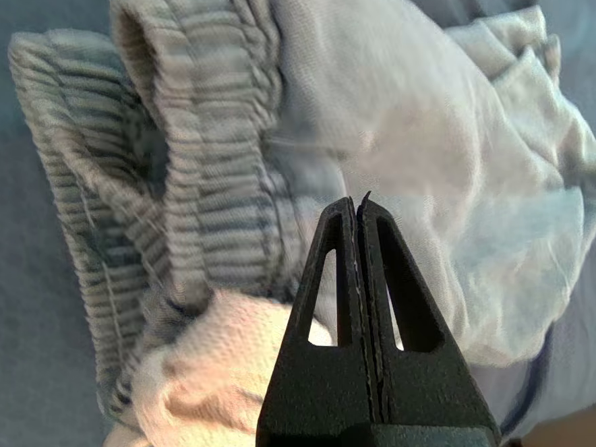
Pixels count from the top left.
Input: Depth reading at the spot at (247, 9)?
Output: 15.6 cm
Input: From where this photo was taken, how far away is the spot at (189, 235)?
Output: 15.2 cm
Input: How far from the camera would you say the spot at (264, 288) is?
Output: 15.7 cm
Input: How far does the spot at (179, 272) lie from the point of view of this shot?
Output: 15.2 cm
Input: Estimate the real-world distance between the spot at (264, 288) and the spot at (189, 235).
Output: 3.2 cm
